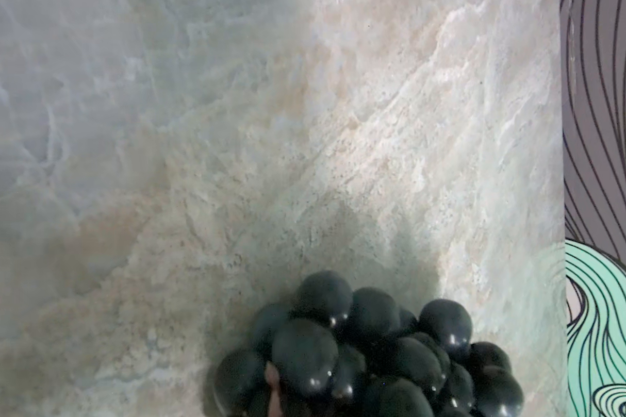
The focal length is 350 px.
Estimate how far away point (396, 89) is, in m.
0.155
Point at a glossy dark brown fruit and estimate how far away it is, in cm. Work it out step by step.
Location: (240, 379)
Opposite edges: (218, 365), (253, 393)
Size in the image = sqrt((253 - 218)**2 + (393 - 365)**2) = 45 px
True size ~ 1.2 cm
Depth = focal length * true size / size in the image = 350 * 1.2 / 45 = 9.3 cm
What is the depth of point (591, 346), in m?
0.461
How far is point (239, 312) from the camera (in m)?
0.114
